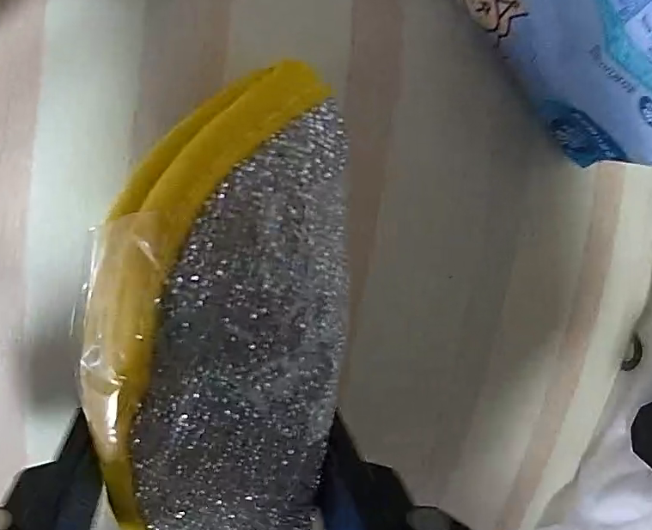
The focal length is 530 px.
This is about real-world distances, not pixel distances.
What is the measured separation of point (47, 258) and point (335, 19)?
8.1 centimetres

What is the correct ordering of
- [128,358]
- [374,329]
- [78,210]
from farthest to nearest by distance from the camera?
[374,329], [78,210], [128,358]

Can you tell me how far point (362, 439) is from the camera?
0.435 feet

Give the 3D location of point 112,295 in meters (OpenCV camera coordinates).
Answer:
(-0.035, 0.005, 0.081)

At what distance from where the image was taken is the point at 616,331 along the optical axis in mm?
153

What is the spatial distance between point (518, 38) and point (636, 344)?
0.110 m

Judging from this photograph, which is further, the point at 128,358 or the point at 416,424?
the point at 416,424

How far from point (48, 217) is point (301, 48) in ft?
0.212

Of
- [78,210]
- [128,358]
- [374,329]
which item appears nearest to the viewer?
[128,358]

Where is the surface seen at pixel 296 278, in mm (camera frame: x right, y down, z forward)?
(-5, 2, 91)

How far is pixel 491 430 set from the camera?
0.145 meters

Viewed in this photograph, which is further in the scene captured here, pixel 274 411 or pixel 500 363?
pixel 500 363

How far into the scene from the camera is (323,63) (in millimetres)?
109

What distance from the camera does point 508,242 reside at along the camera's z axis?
13.2 centimetres

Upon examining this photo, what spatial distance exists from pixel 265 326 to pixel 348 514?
0.117 feet

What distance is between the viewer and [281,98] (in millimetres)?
90

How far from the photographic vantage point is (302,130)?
0.299ft

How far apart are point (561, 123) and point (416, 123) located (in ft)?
0.128

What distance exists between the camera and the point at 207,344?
0.084m

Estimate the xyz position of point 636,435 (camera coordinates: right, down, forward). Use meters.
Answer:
(0.110, 0.055, 0.151)

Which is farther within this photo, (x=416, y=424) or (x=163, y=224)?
(x=416, y=424)

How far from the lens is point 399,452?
0.449 feet

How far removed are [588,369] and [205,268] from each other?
129 millimetres
